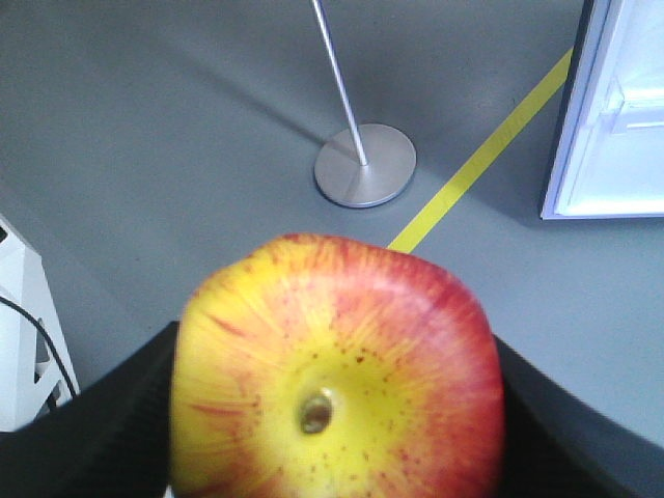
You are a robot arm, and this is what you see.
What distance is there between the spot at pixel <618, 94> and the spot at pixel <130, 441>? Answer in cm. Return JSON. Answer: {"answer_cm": 89.8}
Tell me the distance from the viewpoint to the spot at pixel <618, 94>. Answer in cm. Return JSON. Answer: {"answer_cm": 80.0}
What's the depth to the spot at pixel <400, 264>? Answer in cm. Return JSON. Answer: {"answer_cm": 10.0}
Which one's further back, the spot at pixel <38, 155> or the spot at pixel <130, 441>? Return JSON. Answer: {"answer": "spot at pixel <38, 155>"}
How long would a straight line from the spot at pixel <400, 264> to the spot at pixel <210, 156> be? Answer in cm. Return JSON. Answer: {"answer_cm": 153.5}
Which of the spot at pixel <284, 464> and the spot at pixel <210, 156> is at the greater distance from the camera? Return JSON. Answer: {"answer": "spot at pixel <210, 156>"}
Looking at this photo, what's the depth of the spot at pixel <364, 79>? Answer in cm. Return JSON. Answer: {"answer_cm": 160.6}
